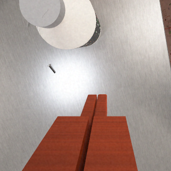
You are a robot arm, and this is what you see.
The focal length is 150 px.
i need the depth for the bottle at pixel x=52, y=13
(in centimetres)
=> About 11.0cm.
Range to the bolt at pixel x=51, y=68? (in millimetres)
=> 336mm.
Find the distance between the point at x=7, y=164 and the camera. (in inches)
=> Looks like 16.9in.
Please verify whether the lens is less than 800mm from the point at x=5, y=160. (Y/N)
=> Y
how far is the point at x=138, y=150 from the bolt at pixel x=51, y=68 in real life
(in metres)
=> It comes to 0.285m.
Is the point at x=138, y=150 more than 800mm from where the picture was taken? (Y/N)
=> N
